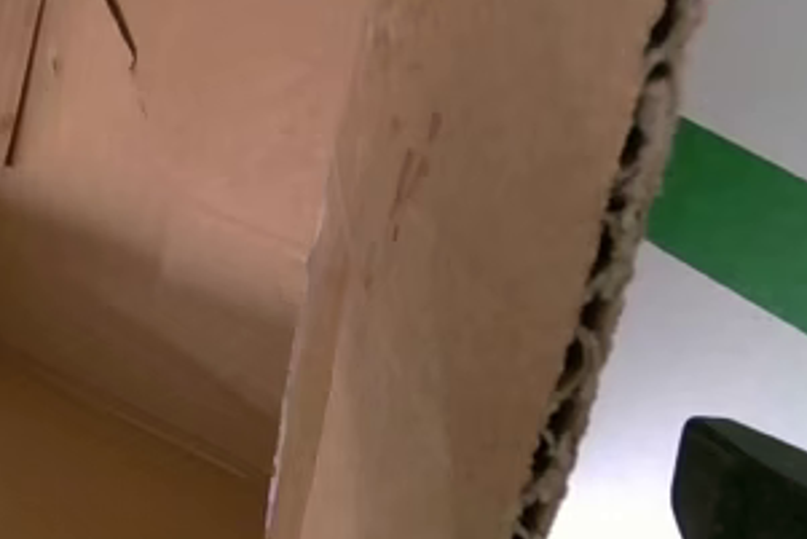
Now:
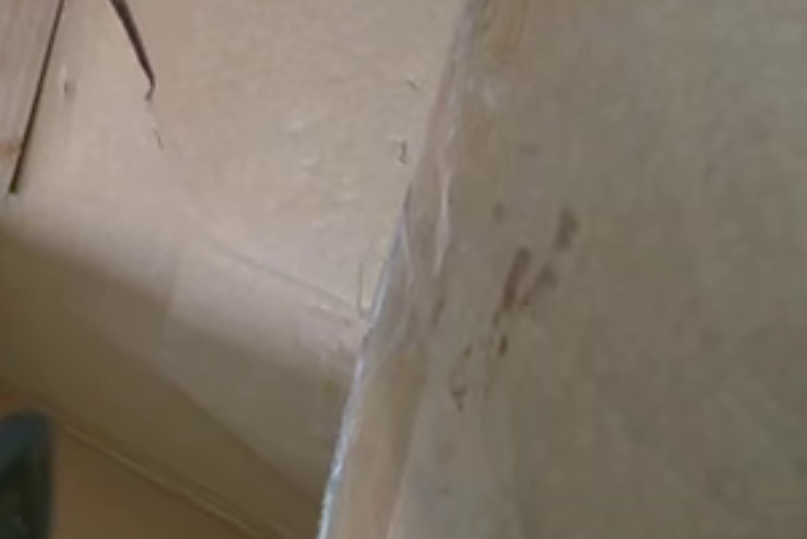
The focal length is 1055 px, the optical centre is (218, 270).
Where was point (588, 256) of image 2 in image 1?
[447, 144]
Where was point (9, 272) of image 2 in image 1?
[8, 242]
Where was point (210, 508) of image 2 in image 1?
[204, 456]
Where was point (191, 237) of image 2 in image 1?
[177, 199]
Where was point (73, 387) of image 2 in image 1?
[72, 348]
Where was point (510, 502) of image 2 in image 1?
[398, 357]
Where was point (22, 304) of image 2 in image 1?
[22, 272]
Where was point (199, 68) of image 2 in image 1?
[178, 39]
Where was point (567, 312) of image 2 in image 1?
[434, 193]
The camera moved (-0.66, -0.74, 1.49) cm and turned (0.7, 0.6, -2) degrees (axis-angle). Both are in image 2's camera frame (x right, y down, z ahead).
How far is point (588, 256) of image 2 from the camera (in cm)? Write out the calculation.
In image 1: (447, 144)
Lens distortion: small
Corrected for the turn = (447, 144) rotated by (-0.7, -0.6, 2) degrees = (439, 165)
Parallax in x = 439 − 588 = -149 px
Pixels from centre = 439 − 218 = 221 px
Depth = (focal length × move right − pixels from centre × move ahead) / parallax = (1055 × (-0.66) − 221 × 1.49) / (-149) = (-696.3 − 329.29) / (-149) = -1025.59 / (-149) = 6.9 cm
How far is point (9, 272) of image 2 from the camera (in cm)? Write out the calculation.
In image 1: (8, 242)
Lens distortion: small
Corrected for the turn = (8, 242) rotated by (-0.7, -0.6, 2) degrees = (-3, 247)
Parallax in y = 247 − 272 = -25 px
Pixels from centre = 247 − 270 = -23 px
Depth = (focal length × move down − pixels from centre × move ahead) / parallax = (1055 × (-0.74) − (-23) × 1.49) / (-25) = (-780.7 − (-34.27)) / (-25) = -746.43 / (-25) = 29.9 cm
